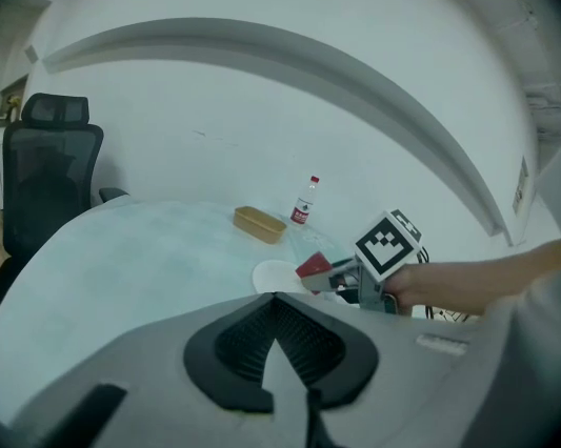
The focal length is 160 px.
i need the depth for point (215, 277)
26.4 centimetres
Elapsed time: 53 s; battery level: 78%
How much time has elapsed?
The elapsed time is 53 seconds.
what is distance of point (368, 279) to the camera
19.8 centimetres
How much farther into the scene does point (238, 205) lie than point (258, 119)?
14.0 centimetres
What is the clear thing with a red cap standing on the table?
It is a plastic bottle.
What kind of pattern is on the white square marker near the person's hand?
Black and white blocky squares
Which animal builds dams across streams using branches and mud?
Beavers build dams from branches and mud.
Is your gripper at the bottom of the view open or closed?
Your gripper looks closed, with its black fingertips meeting.
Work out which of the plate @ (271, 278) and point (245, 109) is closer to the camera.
The plate @ (271, 278)
